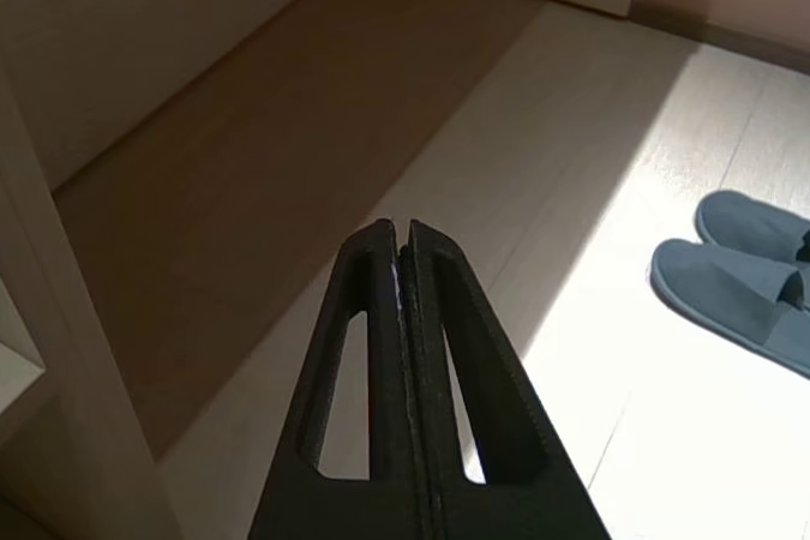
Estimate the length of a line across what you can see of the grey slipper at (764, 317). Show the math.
Real size ≈ 10.6 cm
Endpoints: (749, 348), (790, 264)
Apparent size = √((790 − 749)² + (348 − 264)²) = 93 px
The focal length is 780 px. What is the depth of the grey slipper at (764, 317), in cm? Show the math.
Depth = focal length × real size ÷ apparent size = 780 × 10.6 ÷ 93 = 88.9 cm
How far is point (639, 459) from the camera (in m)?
0.816
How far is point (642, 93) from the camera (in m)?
1.228
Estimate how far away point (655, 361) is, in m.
0.896
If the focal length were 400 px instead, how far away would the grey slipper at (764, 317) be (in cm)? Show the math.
Depth = focal length × real size ÷ apparent size = 400 × 10.6 ÷ 93 = 45.6 cm
